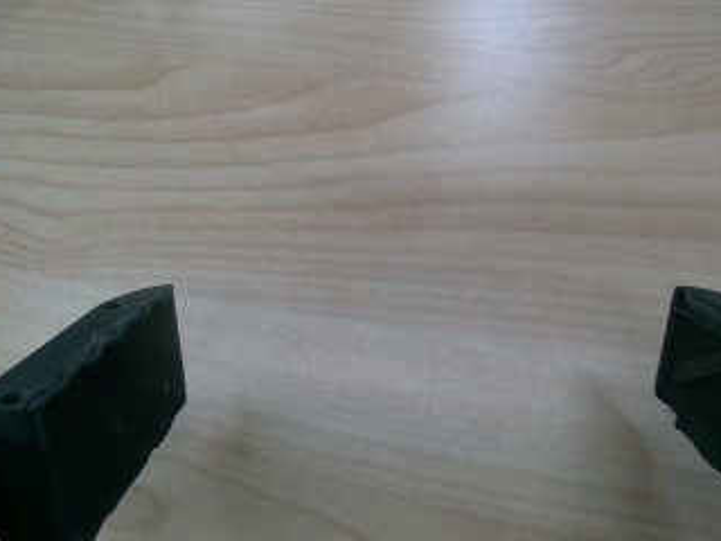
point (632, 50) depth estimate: 161 mm
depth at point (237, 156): 148 mm
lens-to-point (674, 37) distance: 163 mm
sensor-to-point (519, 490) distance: 98 mm
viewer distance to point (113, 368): 70 mm
